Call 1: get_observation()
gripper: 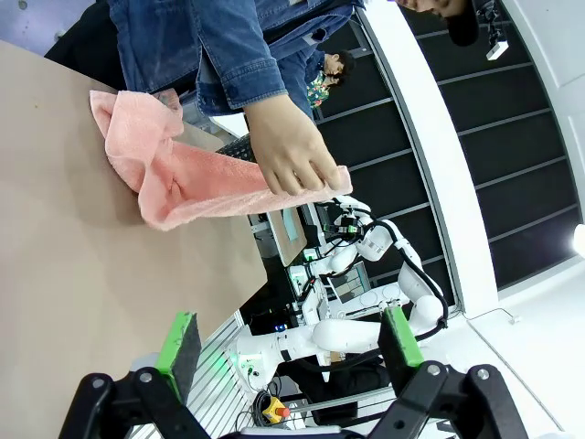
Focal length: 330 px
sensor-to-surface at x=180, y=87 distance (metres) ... 0.71
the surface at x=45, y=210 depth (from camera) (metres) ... 0.37
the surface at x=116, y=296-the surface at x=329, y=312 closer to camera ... surface at x=116, y=296
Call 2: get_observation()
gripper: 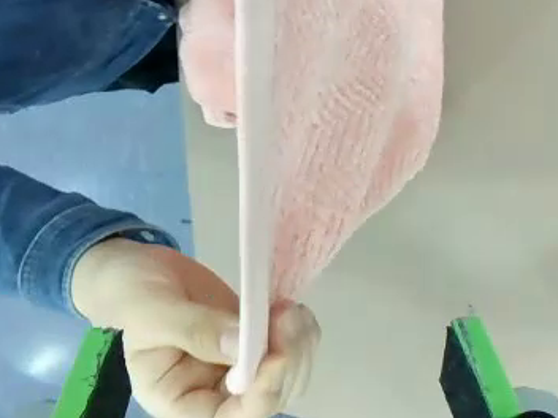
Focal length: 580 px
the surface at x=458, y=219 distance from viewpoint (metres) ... 0.60
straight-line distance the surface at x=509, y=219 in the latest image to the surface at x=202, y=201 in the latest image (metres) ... 0.39
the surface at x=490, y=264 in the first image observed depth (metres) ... 4.02
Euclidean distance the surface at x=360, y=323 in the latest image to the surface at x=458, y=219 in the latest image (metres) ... 0.19
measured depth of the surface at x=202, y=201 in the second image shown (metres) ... 0.75
